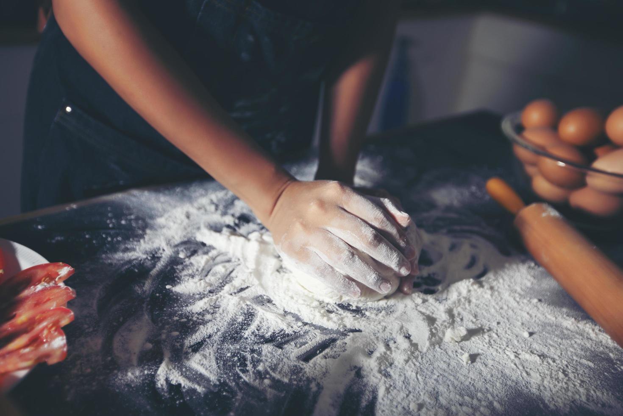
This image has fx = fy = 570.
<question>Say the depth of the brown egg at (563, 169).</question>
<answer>It's 60.9cm away.</answer>
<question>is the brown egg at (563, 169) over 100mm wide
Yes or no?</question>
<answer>No.</answer>
